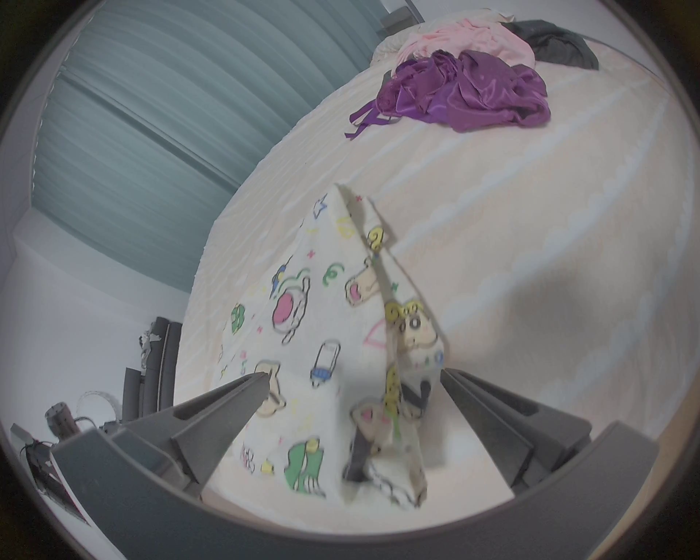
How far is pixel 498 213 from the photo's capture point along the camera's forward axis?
0.117 m

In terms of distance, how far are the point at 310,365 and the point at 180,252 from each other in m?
2.223

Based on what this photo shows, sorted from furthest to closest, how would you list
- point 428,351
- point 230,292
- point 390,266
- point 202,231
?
point 202,231 > point 230,292 > point 390,266 > point 428,351

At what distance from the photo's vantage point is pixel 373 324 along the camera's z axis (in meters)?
0.124

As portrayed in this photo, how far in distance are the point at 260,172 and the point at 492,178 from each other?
0.949 metres

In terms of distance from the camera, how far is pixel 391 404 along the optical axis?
9.5 cm

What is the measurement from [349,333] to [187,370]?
0.630 metres

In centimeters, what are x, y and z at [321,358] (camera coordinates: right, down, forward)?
(-2.0, 5.7, 13.3)

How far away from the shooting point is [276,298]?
0.175 meters

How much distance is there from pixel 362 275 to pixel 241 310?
0.652 ft

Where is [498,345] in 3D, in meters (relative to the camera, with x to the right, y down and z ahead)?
(0.088, 0.038, 0.090)

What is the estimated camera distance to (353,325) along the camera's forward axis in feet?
0.432

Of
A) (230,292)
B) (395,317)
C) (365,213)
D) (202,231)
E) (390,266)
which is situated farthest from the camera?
(202,231)

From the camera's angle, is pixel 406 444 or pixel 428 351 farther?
pixel 428 351

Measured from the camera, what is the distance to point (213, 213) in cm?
137.5

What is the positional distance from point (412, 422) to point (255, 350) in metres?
0.147

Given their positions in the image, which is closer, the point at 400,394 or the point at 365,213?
the point at 400,394

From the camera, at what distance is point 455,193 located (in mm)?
145

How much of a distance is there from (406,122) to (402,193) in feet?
0.532

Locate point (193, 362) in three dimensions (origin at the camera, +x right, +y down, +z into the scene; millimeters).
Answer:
(-436, 228, 413)

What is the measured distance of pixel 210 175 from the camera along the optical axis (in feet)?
3.736

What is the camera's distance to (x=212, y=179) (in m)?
1.170

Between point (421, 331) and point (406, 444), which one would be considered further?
point (421, 331)
